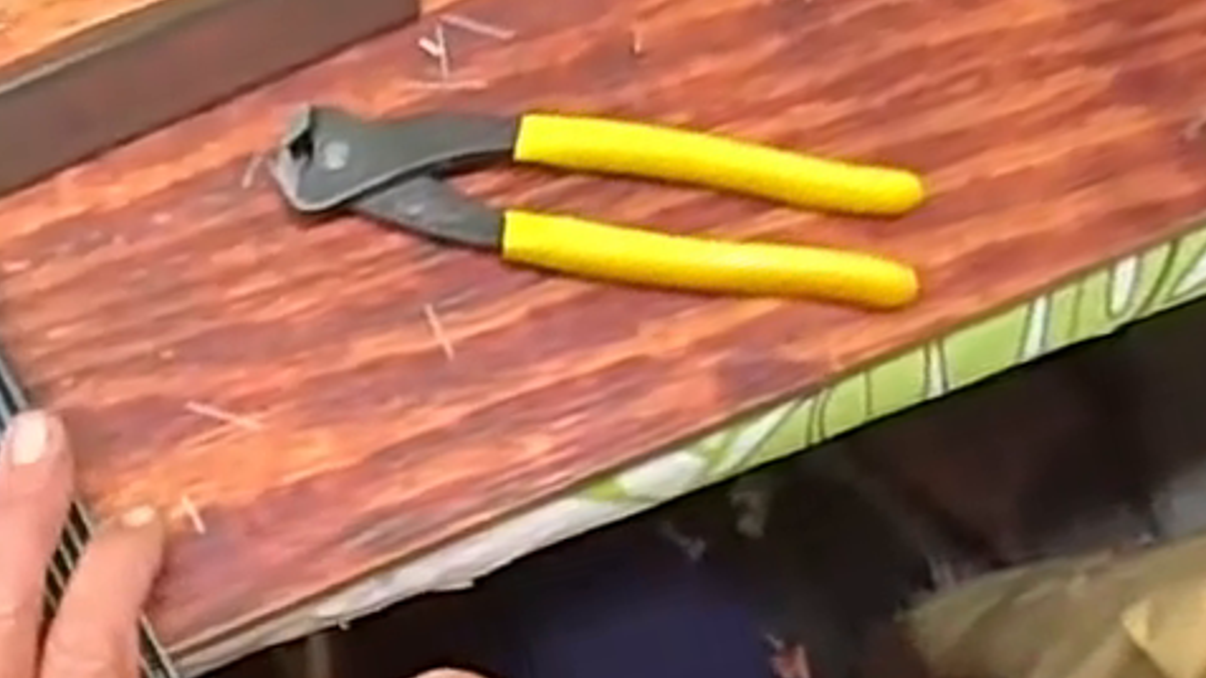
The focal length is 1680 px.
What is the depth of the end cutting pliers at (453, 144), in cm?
44.2
